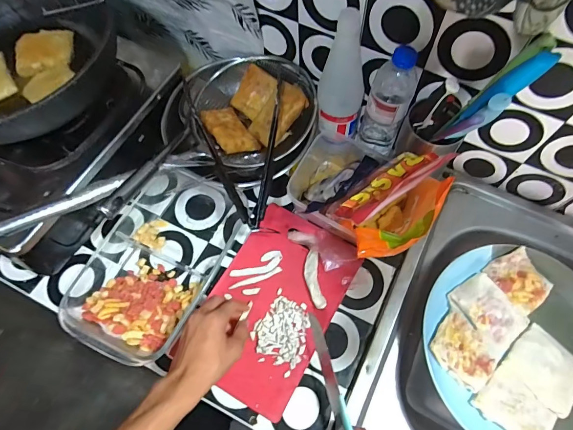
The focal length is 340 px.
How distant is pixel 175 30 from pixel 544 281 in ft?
2.524

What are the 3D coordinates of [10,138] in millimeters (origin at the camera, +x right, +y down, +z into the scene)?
(-331, -93, 455)

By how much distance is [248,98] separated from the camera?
0.613 m

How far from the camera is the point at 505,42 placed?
0.379 metres

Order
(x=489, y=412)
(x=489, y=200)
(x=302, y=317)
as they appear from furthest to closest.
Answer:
(x=489, y=200), (x=302, y=317), (x=489, y=412)

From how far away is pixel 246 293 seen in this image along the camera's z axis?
546 millimetres

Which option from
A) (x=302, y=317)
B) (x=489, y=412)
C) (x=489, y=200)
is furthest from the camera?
(x=489, y=200)

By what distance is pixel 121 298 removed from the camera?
54.7 cm

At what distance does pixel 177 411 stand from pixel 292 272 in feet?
0.817

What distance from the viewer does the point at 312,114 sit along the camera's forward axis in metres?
0.549

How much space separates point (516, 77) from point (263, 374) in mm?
493

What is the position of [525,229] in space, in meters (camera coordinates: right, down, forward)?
(0.429, 0.026, 0.574)

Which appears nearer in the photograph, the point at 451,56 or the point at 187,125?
the point at 451,56

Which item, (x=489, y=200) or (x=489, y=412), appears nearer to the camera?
(x=489, y=412)

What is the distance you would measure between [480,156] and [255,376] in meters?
0.497

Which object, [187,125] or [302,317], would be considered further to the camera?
[187,125]

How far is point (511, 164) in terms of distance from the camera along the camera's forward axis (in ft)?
1.732

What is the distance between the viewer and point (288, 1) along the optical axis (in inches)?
19.41

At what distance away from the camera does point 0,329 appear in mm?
1385

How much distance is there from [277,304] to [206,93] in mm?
383

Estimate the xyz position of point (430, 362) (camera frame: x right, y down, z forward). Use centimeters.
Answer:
(18.6, 18.9, 42.3)

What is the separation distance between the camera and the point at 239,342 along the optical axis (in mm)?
441

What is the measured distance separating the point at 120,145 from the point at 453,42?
49.2cm
